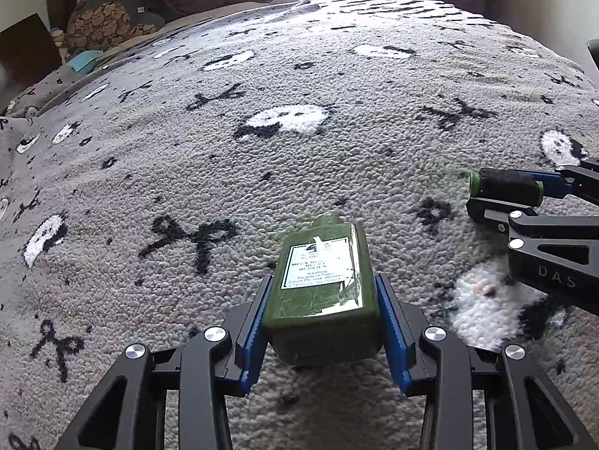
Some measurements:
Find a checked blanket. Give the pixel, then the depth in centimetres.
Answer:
checked blanket not visible
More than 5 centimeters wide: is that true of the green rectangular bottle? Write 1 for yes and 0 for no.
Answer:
0
